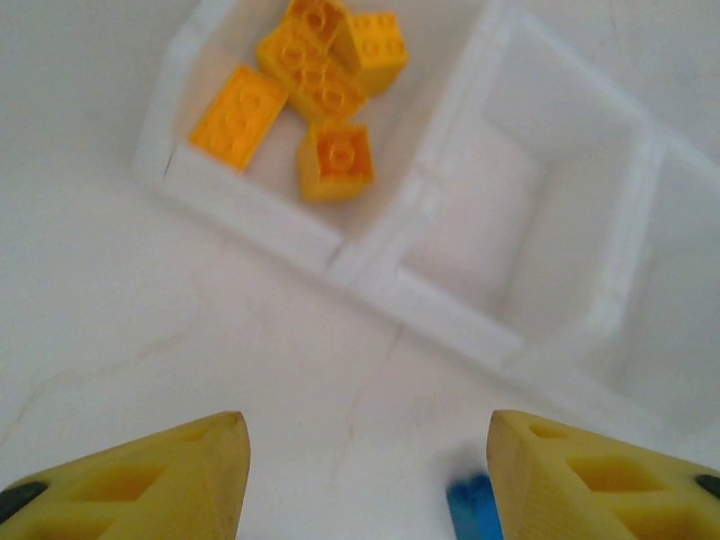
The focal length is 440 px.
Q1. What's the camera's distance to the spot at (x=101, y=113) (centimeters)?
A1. 23.2

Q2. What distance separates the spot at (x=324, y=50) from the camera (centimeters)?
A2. 25.8

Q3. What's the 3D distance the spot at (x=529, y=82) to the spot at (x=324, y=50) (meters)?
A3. 0.128

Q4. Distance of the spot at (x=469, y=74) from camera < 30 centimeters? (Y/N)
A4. Y.

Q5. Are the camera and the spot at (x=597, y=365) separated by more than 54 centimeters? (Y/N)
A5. N.

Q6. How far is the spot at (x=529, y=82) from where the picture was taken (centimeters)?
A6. 27.3

